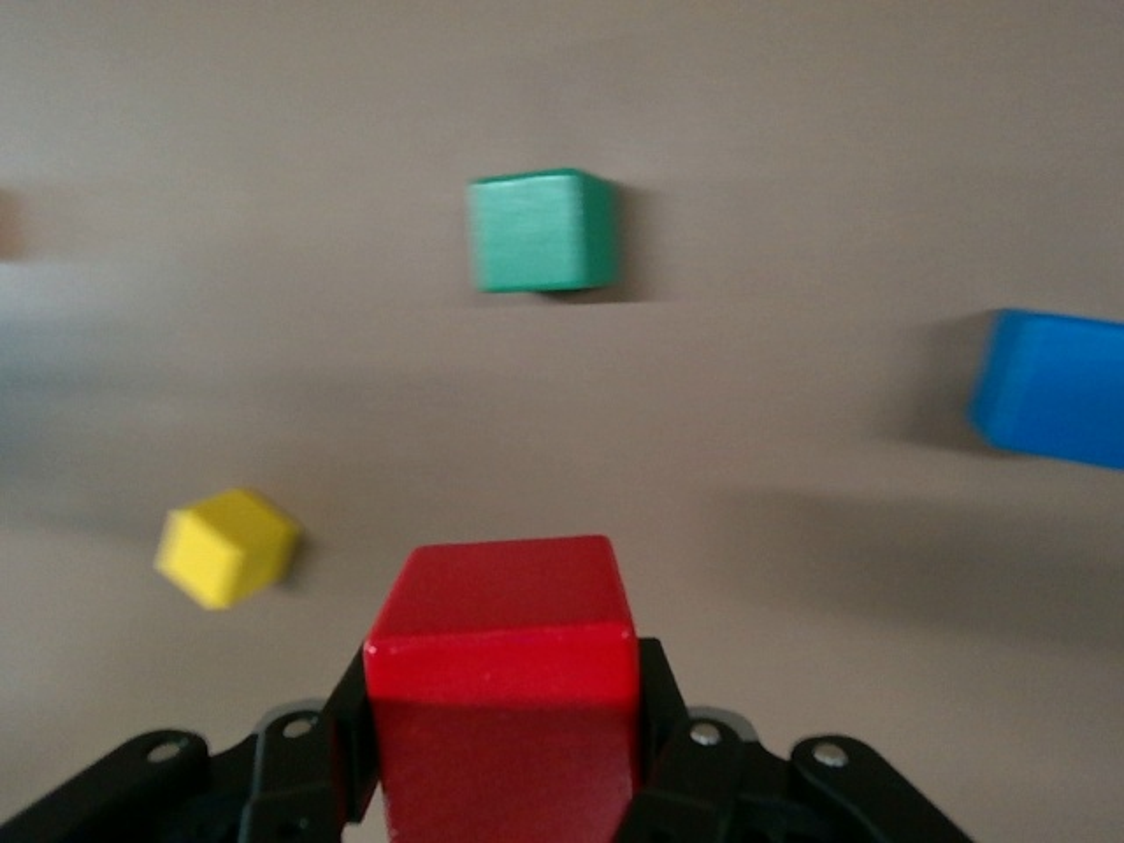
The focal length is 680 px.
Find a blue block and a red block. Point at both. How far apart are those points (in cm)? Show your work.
Blue block: at (1056, 387), depth ≈ 23.6 cm
Red block: at (503, 677), depth ≈ 12.5 cm
Offset in the image plane ≈ 19.3 cm
Depth offset = 23.6 - 12.5 = 11.1 cm
Distance = √(offset in the image plane² + depth offset²) = √(19.3² + 11.1²) = 22.3 cm
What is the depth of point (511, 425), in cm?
37.0
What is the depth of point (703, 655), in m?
0.358
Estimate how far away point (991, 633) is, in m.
0.305
